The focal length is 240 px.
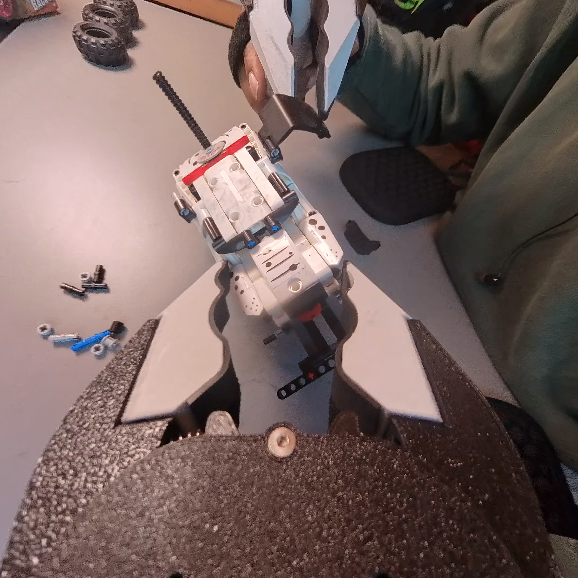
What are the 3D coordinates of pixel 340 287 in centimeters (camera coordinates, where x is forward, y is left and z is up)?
(13.1, -2.8, 0.1)

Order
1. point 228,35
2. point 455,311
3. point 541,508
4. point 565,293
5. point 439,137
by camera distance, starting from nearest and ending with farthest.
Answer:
point 541,508, point 565,293, point 455,311, point 439,137, point 228,35

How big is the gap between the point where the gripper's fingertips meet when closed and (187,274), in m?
0.11

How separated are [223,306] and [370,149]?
1.326 ft

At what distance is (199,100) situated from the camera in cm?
33.6

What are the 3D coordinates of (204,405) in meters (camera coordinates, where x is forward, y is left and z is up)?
(0.065, 0.023, -0.031)

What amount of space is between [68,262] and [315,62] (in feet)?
0.86

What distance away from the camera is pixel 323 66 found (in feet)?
0.48

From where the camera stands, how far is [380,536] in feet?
0.13

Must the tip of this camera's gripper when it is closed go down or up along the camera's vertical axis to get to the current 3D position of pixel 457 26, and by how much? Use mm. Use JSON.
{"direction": "up", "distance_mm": 309}

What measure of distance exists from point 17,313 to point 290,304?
20.1 centimetres

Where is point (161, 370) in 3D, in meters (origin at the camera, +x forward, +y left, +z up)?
(0.072, 0.038, -0.024)

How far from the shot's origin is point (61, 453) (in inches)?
2.11

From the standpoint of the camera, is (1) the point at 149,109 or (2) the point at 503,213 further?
(1) the point at 149,109

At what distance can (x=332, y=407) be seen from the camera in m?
0.20

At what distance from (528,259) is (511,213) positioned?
52mm

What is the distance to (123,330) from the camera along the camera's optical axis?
0.19 metres

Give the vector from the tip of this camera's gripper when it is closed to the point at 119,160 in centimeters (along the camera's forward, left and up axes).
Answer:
(10.3, 17.9, 12.2)

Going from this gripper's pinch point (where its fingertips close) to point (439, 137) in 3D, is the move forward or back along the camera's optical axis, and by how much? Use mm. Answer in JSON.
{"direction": "forward", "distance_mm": 228}

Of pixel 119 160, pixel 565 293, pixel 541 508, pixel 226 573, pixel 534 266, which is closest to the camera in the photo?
pixel 226 573

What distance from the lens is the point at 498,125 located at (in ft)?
0.93

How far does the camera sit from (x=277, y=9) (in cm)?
14.6

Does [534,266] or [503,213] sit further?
[503,213]

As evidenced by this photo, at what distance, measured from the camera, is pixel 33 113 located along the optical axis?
0.25 meters

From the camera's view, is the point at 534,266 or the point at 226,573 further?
the point at 534,266

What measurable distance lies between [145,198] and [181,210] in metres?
0.13

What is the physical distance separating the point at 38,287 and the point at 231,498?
231mm
